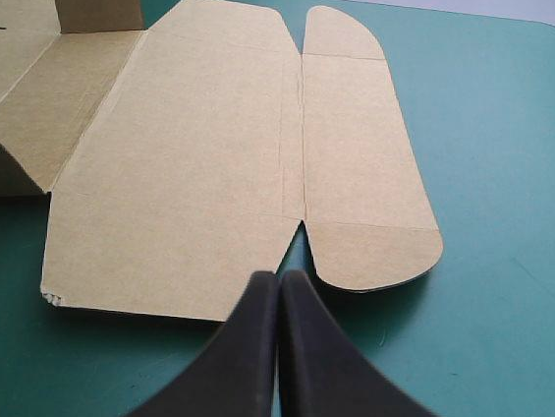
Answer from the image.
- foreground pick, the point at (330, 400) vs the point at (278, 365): the point at (330, 400)
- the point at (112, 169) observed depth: 37.1 cm
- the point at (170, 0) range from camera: 62.8 cm
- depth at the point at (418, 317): 31.3 cm
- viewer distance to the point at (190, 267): 31.2 cm
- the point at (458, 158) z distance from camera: 43.3 cm
